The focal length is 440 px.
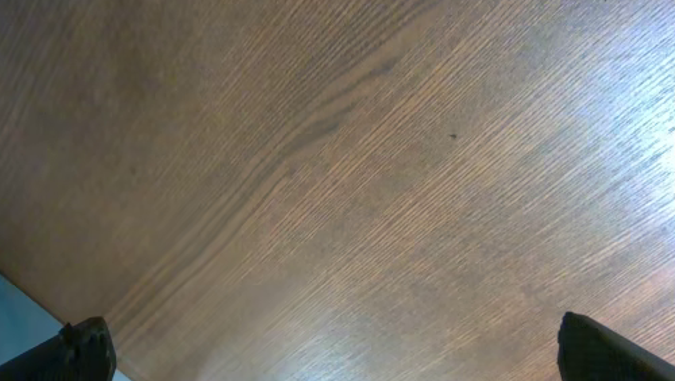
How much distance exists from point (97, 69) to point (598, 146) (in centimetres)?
32.6

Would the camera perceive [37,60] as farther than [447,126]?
Yes

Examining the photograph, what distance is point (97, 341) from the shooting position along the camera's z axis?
91mm

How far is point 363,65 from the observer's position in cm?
26.6

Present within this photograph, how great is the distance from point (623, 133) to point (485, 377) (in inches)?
7.97

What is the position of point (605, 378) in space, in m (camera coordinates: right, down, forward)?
(0.047, 0.033, 0.078)

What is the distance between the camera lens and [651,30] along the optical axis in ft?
0.78

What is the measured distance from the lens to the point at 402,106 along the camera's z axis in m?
0.27

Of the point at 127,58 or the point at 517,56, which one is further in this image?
the point at 127,58

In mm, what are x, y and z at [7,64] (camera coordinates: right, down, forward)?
(-234, -90, 299)

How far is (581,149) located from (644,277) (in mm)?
102

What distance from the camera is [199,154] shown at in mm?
304

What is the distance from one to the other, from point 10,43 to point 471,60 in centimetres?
31.0

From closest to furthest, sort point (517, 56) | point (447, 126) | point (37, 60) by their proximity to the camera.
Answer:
1. point (517, 56)
2. point (447, 126)
3. point (37, 60)

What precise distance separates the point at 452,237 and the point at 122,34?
25.8cm

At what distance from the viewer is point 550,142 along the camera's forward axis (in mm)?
269

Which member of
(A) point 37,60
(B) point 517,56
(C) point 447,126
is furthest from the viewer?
(A) point 37,60

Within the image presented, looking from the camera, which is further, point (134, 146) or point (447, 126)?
point (134, 146)

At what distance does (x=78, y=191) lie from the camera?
0.33 meters

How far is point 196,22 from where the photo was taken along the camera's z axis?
0.27m

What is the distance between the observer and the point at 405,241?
1.007ft

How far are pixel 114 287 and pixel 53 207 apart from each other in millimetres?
81

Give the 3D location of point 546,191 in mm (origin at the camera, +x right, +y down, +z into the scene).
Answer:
(132, 0, 280)
